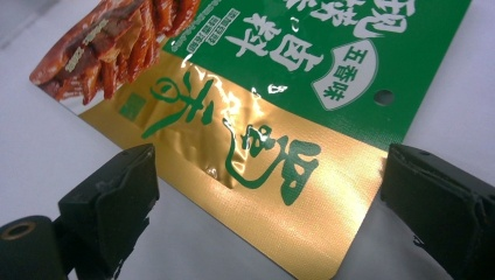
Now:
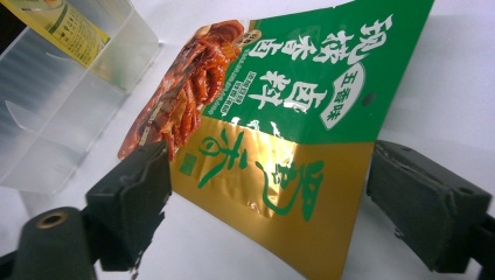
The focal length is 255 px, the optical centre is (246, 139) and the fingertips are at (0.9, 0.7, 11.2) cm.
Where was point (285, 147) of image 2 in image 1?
[261, 108]
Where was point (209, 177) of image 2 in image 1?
[159, 128]
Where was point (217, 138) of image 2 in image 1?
[177, 81]
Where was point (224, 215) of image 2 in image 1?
[172, 176]
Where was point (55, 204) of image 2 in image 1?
out of view
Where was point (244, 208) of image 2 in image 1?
[200, 172]
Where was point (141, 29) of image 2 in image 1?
out of view
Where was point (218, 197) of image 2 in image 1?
[168, 154]
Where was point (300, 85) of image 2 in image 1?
[291, 39]
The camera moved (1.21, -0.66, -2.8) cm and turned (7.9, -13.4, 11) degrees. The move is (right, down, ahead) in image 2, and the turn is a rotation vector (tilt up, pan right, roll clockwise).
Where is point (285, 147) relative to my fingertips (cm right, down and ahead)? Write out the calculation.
Same point in image 1: (261, 108)
Lens distortion: small
Corrected for the turn = (261, 108) rotated by (-7.9, 13.4, -11) degrees = (319, 134)
Disparity in x = 319 − 285 = 34 px
Pixels from centre = 319 − 246 = 73 px
Depth = (focal length × move right − pixels from centre × move ahead) / disparity = (255 × 1.21 − 73 × (-2.8)) / 34 = (308.55 − (-204.4)) / 34 = 512.95 / 34 = 15.1 cm
Right of the camera = (x − centre x) × depth / focal length = (285 − 246) × 15.1 / 255 = 2.3 cm
Down from the camera = (y − centre y) × depth / focal length = (147 − 139) × 15.1 / 255 = 0.5 cm
From the fingertips = (right, down, depth) − fingertips = (2.3, 0.5, 15.1) − (0.9, 0.7, 11.2) = (1.4, -0.2, 3.9) cm
Is that point where the fingertips would close? no
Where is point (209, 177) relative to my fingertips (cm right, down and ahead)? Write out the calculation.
Same point in image 1: (159, 128)
Lens distortion: small
Corrected for the turn = (159, 128) rotated by (-7.9, 13.4, -11) degrees = (224, 173)
Disparity in x = 224 − 209 = 15 px
Pixels from centre = 224 − 246 = -22 px
Depth = (focal length × move right − pixels from centre × move ahead) / disparity = (255 × 1.21 − (-22) × (-2.8)) / 15 = (308.55 − 61.6) / 15 = 246.95 / 15 = 16.5 cm
Right of the camera = (x − centre x) × depth / focal length = (209 − 246) × 16.5 / 255 = -2.4 cm
Down from the camera = (y − centre y) × depth / focal length = (177 − 139) × 16.5 / 255 = 2.5 cm
From the fingertips = (right, down, depth) − fingertips = (-2.4, 2.5, 16.5) − (0.9, 0.7, 11.2) = (-3.3, 1.8, 5.3) cm
Is that point where the fingertips would close? no
